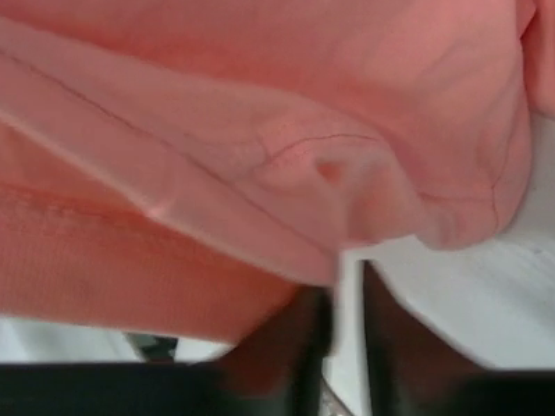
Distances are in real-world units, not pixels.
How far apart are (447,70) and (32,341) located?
632 millimetres

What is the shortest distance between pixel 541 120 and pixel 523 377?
18.5 cm

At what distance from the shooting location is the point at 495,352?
20.9 cm

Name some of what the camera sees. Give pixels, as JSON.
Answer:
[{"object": "t-shirt", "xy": [244, 64]}]

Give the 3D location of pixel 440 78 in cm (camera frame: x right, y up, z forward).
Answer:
(5.0, 4.0, 16.2)

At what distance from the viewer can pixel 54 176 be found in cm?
11.7

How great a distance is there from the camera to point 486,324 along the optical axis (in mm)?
213

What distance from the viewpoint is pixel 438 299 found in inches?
9.10

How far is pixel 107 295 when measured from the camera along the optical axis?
121 millimetres

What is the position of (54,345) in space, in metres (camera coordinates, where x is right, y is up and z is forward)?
(-0.229, -0.143, 0.602)

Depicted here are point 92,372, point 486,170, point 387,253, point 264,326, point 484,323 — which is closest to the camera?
point 92,372

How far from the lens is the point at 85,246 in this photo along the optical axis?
0.118 metres

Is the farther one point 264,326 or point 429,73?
point 429,73

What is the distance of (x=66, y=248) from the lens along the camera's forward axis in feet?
0.381

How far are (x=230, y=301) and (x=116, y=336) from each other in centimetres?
38.9

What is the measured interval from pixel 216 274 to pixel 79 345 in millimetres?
468

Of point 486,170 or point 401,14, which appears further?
point 486,170

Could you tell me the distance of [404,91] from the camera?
0.161m
